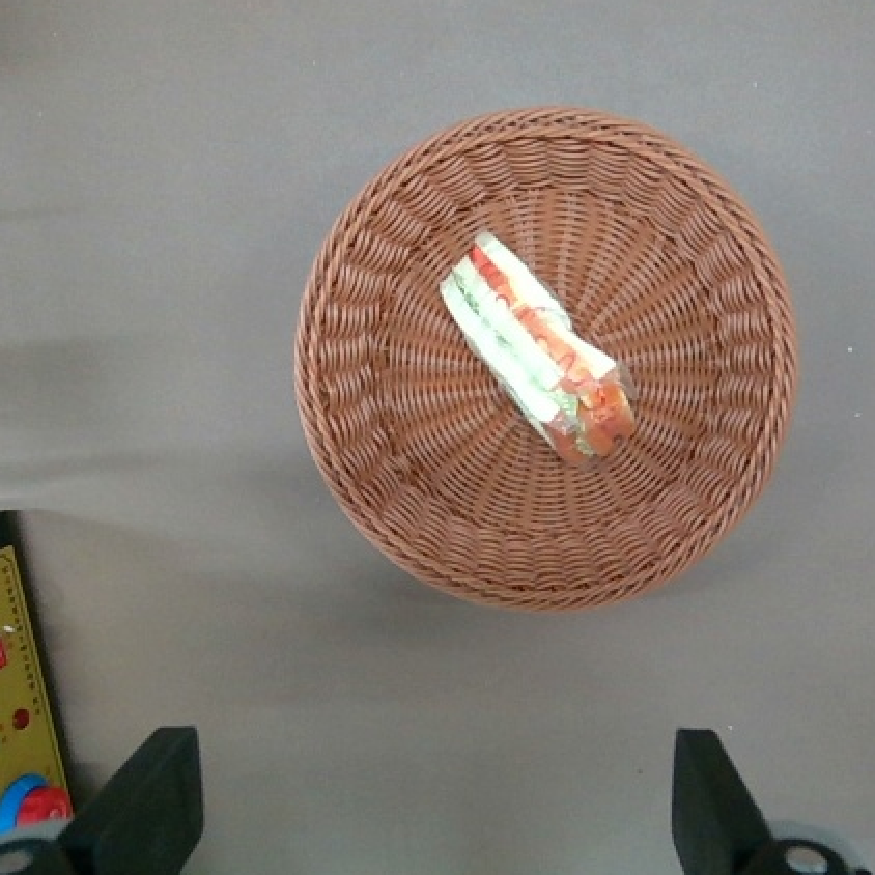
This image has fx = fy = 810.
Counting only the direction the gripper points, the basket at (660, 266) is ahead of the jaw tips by 0.356 metres.
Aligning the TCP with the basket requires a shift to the right.
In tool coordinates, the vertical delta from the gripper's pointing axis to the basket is 0.129 metres up.
